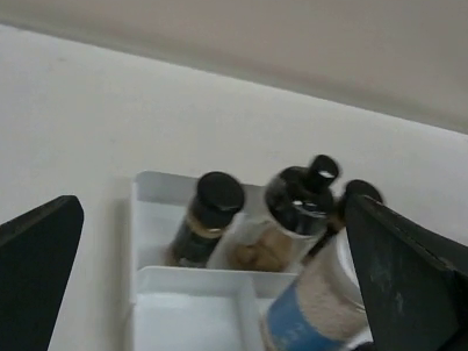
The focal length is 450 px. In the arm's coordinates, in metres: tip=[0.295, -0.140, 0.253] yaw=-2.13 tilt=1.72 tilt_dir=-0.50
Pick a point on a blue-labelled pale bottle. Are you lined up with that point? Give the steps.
Blue-labelled pale bottle: at (314, 319)
Where the gripper would land if lowered straight down: below the picture
Error right in the picture ≈ 0.121 m
Error up in the picture ≈ 0.055 m
Picture right, in the arm's axes = (cos(yaw), sin(yaw)) = (cos(-2.13), sin(-2.13)) = (-0.531, -0.848)
Picture up, in the arm's axes = (-sin(yaw), cos(yaw)) = (0.848, -0.531)
Move = error right × picture right + error up × picture up = 0.121 × (-0.531, -0.848) + 0.055 × (0.848, -0.531) = (-0.018, -0.132) m
Target = tip + move = (0.295, -0.140) + (-0.018, -0.132) = (0.277, -0.272) m
Length of the move = √((-0.018)² + (-0.132)²) = 0.133 m
Lined up (within 0.02 m)? 0.133 ≥ 0.02, so no
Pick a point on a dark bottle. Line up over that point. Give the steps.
Dark bottle: at (209, 216)
Where the gripper would land if lowered straight down: below the picture
Error right in the picture ≈ 0.047 m
Error up in the picture ≈ 0.127 m
Picture right, in the arm's axes = (cos(yaw), sin(yaw)) = (cos(-2.13), sin(-2.13)) = (-0.531, -0.848)
Picture up, in the arm's axes = (-sin(yaw), cos(yaw)) = (0.848, -0.531)
Move = error right × picture right + error up × picture up = 0.047 × (-0.531, -0.848) + 0.127 × (0.848, -0.531) = (0.083, -0.107) m
Target = tip + move = (0.295, -0.140) + (0.083, -0.107) = (0.378, -0.247) m
Length of the move = √(0.083² + (-0.107)²) = 0.135 m
Lined up already (within 0.02 m)? 0.135 ≥ 0.02, so no
